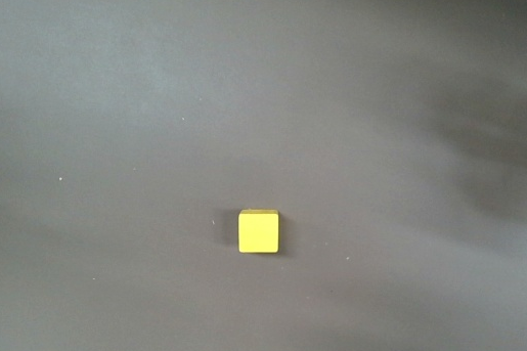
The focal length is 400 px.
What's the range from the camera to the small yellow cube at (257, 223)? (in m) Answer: 0.498 meters
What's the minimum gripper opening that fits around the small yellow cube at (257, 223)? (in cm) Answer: 5.0 centimeters
